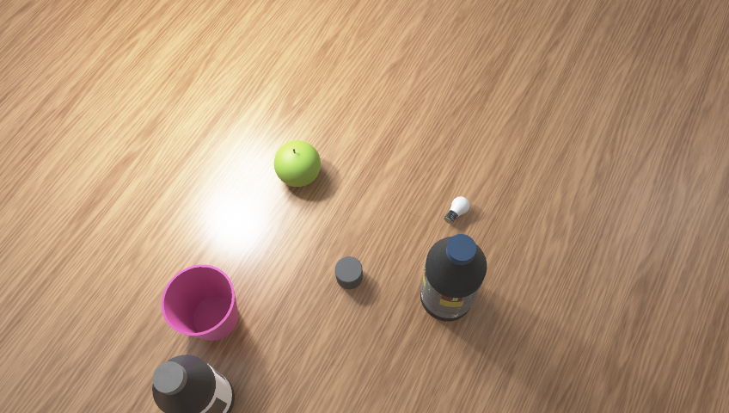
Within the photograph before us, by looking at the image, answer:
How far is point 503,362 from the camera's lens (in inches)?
29.03

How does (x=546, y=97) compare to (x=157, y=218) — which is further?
(x=546, y=97)

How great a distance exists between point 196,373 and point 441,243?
0.963 ft

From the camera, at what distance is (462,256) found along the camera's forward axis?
0.621 meters

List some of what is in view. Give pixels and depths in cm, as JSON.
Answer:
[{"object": "cylinder", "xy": [349, 273], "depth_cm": 76.2}, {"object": "cup", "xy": [200, 303], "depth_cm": 77.6}, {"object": "bottle", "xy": [191, 387], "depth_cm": 60.9}]

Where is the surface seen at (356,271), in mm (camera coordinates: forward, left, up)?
(763, 10, -82)

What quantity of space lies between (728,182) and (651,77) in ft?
0.638

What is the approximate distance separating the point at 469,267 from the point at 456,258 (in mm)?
29

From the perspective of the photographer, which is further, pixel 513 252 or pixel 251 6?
pixel 251 6

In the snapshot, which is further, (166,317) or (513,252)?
(513,252)

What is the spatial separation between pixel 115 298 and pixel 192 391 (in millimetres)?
241

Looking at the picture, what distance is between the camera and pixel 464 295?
2.187ft

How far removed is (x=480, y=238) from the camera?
2.653ft

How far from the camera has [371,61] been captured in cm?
94.2

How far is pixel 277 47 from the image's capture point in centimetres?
95.9

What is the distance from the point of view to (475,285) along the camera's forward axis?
65.7cm

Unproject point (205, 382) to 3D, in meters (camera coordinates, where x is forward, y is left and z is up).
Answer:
(0.625, 0.164, -0.182)

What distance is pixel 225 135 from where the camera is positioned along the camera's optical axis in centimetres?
89.0
